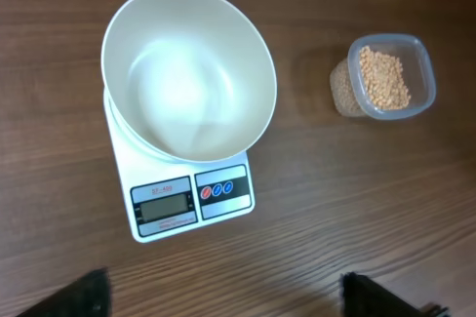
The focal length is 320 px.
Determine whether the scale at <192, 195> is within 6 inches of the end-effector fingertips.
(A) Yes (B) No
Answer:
(B)
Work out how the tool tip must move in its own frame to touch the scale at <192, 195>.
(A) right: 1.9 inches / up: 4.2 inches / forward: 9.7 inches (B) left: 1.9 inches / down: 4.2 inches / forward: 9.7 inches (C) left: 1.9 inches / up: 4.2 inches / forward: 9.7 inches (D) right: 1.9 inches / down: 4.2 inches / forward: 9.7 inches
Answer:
(B)
